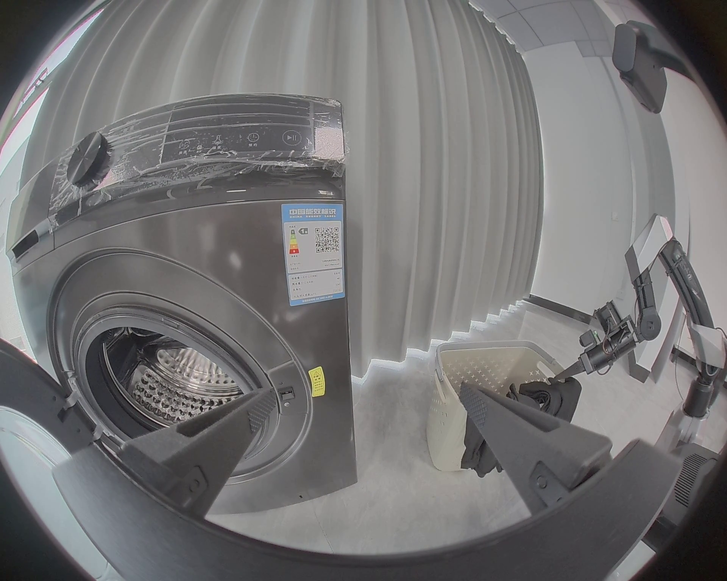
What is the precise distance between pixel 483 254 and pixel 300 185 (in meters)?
1.192

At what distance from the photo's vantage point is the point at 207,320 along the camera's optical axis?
185mm

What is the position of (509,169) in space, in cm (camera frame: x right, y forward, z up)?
(103.8, 105.1, 86.2)

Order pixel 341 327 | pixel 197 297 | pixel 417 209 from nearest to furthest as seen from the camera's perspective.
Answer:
pixel 197 297 → pixel 341 327 → pixel 417 209

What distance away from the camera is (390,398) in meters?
0.784

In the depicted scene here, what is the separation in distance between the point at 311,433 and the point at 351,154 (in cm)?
77.7

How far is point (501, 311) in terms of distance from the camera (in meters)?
1.579

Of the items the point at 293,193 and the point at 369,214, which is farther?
the point at 369,214

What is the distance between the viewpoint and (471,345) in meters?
0.567

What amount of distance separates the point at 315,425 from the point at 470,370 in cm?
53.7

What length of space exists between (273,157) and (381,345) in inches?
36.84

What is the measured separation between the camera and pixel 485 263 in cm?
118.9

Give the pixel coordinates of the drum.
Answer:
(174,379)

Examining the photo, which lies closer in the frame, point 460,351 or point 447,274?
point 460,351

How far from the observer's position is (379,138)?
0.659 meters

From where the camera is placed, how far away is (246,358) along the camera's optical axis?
0.711 feet

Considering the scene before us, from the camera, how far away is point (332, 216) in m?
0.205

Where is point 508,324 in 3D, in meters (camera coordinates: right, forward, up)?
(1.174, 1.355, -0.277)
